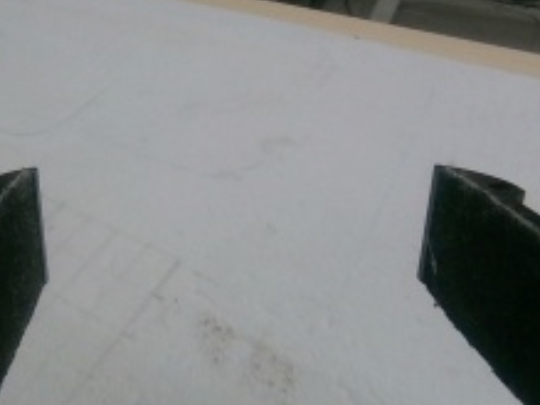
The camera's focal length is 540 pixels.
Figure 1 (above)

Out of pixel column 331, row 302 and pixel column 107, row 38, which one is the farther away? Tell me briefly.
I think pixel column 107, row 38.
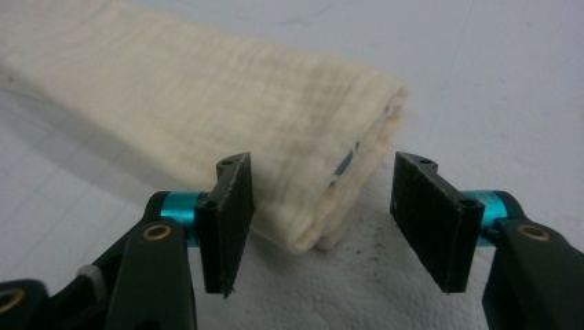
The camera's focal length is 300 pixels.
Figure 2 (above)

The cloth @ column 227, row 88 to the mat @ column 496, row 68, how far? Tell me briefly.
Roughly 12.7 cm in a straight line.
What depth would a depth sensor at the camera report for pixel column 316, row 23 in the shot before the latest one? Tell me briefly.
Approximately 47.6 cm.
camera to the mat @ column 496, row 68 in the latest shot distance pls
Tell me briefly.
It's roughly 14.1 cm from the lens.
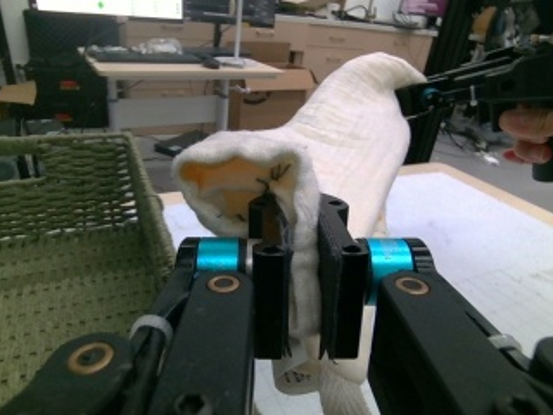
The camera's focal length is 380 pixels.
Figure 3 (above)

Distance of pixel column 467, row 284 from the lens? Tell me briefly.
Maybe 43.3 cm.
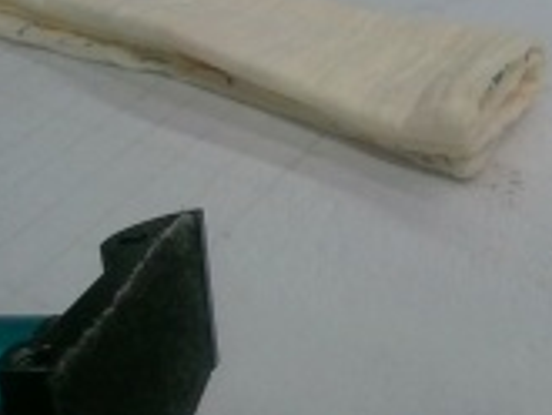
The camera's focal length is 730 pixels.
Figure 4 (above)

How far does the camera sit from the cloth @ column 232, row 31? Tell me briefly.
Maybe 28.5 cm.
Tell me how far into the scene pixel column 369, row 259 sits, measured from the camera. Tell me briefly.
Looks like 21.8 cm.
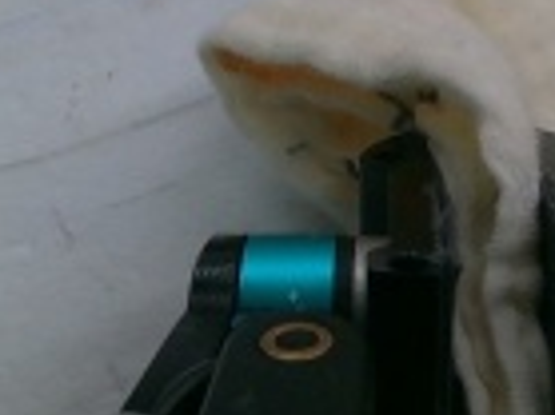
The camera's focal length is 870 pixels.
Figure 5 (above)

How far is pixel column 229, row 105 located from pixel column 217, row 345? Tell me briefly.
About 3.6 cm, straight-line.
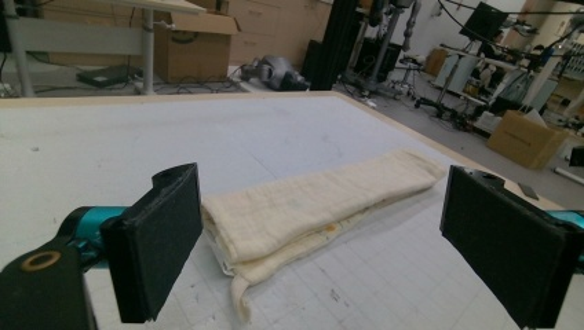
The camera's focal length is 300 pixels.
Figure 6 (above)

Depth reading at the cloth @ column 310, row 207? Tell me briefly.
Close to 25.8 cm.
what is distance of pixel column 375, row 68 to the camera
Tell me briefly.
356.7 cm from the camera.
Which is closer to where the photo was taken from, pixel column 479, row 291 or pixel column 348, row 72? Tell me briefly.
Pixel column 479, row 291 is closer to the camera.
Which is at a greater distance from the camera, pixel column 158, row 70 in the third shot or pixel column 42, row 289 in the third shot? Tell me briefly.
It's pixel column 158, row 70 in the third shot.
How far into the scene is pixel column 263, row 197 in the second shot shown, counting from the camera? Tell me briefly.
That's 9.5 cm.
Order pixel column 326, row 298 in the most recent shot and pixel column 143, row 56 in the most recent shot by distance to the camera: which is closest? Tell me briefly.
Pixel column 326, row 298 in the most recent shot, it seems.
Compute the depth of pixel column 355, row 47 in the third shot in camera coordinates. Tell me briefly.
305.5 cm or so.
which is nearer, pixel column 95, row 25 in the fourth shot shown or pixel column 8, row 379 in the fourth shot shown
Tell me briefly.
The closer one is pixel column 8, row 379 in the fourth shot shown.
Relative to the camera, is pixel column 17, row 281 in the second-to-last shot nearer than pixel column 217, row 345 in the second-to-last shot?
Nope
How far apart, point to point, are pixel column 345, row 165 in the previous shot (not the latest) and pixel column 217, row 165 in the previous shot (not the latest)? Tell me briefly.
That's roughly 1.9 cm.
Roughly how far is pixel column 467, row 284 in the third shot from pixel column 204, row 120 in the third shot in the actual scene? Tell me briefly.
Close to 185.2 cm.
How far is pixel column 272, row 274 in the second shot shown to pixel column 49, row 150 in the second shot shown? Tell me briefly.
Looks like 11.5 cm.
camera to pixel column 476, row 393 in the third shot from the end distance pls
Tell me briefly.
Looks like 17.9 cm.
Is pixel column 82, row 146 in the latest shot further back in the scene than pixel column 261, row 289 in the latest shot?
Yep
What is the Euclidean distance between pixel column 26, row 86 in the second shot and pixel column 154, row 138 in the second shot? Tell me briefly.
They're about 8.4 cm apart.
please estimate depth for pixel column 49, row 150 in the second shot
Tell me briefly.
I'd say 13.3 cm.
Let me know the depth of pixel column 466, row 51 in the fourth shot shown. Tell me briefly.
Maybe 25.7 cm.
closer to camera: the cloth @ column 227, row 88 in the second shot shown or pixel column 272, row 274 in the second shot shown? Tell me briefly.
Pixel column 272, row 274 in the second shot shown, I think.
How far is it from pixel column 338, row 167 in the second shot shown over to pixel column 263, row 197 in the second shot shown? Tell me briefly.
About 2.5 cm apart.
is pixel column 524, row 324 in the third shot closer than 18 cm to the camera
Nope
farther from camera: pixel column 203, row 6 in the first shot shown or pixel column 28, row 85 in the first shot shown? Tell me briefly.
Pixel column 203, row 6 in the first shot shown lies farther out.
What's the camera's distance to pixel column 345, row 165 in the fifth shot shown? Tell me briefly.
Depth: 9.8 cm.
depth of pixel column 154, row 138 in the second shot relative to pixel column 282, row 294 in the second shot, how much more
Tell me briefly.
Pixel column 154, row 138 in the second shot is farther by 3.2 cm.
